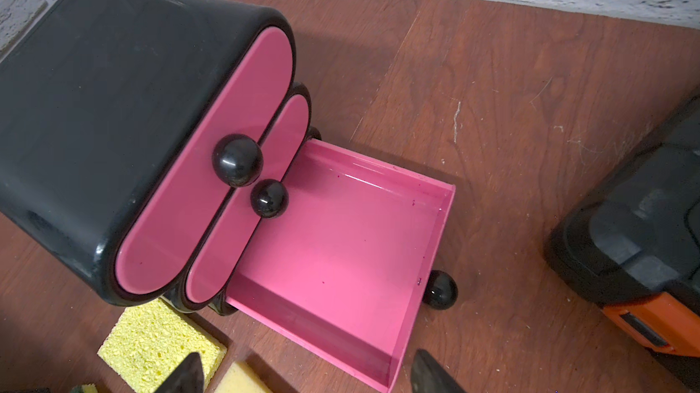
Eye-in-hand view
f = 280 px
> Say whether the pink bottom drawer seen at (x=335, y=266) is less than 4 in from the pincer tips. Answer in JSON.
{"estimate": false}
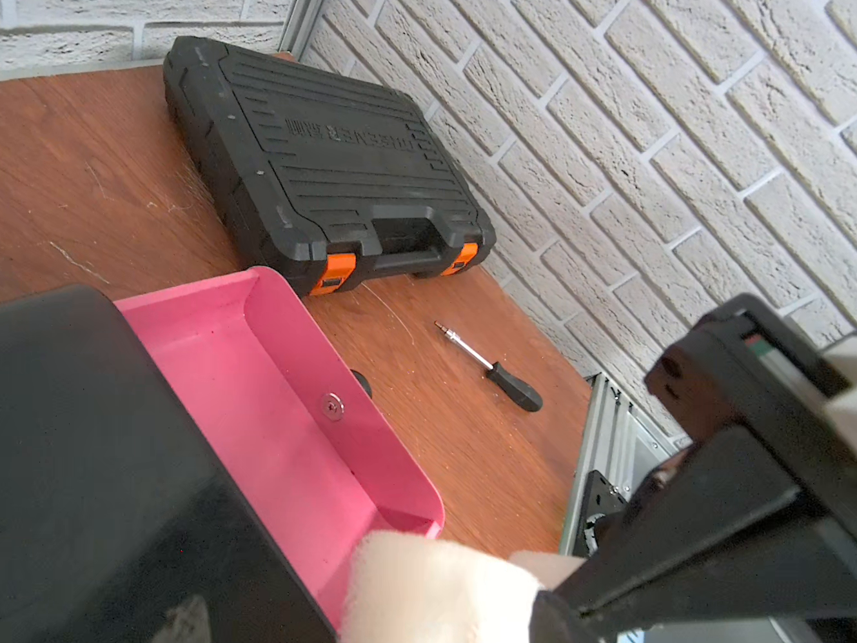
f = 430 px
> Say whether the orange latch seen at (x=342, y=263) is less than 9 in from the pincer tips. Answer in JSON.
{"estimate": false}
